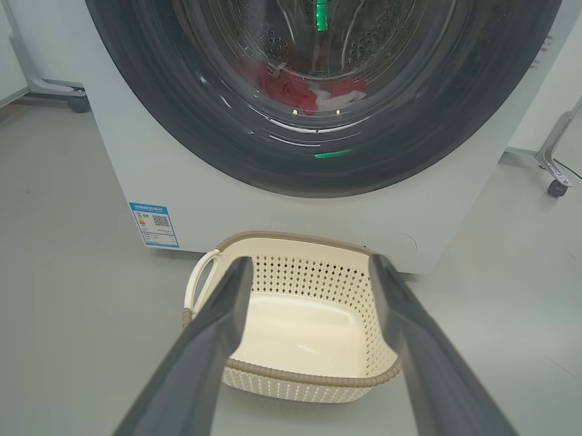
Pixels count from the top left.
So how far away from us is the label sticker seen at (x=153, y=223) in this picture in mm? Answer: 534 millimetres
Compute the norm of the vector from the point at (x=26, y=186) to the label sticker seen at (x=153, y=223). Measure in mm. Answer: 436 millimetres
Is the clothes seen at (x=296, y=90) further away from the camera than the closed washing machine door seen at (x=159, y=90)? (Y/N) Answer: Y
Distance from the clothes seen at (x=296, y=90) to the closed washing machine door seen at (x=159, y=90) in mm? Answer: 168 millimetres
